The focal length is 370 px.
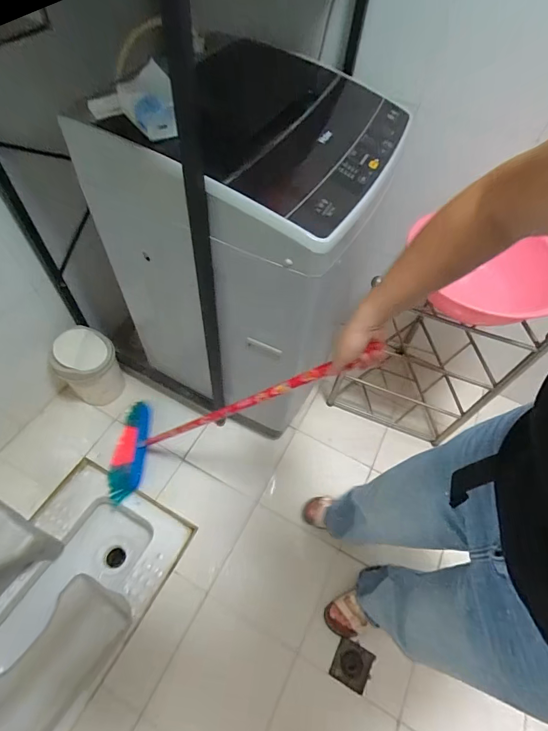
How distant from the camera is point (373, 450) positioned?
133.8 centimetres

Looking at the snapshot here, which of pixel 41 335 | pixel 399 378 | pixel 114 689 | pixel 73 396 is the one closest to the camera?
pixel 114 689

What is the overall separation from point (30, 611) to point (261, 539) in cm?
71.2

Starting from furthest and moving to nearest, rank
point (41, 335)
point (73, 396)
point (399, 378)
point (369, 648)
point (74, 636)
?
point (399, 378) → point (73, 396) → point (41, 335) → point (369, 648) → point (74, 636)

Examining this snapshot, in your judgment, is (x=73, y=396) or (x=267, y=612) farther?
(x=73, y=396)

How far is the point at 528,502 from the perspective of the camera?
36.8cm

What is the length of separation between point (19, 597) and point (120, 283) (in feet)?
3.061

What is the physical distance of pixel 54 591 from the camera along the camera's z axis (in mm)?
1171

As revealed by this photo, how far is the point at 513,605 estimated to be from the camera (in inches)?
17.49

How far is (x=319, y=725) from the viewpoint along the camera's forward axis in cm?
94.9

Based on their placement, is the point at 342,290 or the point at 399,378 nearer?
the point at 342,290

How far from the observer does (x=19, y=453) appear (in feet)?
3.961

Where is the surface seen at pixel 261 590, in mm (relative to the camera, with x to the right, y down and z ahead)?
(-38, 663, 1100)

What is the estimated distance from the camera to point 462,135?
893 mm

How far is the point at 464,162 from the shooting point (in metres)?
0.955

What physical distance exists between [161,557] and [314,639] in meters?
0.496

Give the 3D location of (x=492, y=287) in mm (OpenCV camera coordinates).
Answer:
(427, -152, 730)

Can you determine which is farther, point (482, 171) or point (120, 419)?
point (120, 419)

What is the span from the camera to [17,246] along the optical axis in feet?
3.190

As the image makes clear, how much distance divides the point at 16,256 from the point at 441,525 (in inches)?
45.80

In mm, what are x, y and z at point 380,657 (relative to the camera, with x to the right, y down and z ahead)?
(292, 803, 1025)

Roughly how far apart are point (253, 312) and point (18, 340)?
2.418ft

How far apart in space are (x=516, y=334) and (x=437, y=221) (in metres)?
0.618
